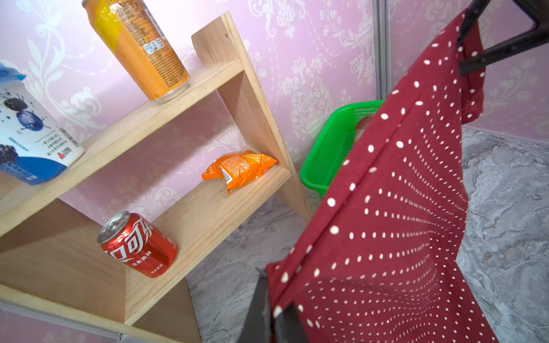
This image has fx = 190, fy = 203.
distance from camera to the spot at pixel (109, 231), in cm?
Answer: 29.5 cm
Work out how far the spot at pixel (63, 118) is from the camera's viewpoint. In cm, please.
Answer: 37.9 cm
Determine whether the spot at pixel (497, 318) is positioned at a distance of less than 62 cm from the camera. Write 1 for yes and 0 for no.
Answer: 1
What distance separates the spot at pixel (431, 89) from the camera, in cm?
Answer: 11.1 cm
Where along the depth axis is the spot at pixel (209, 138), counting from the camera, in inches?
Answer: 21.0 in
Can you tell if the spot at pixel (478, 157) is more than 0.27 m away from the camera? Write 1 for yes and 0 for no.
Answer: 1
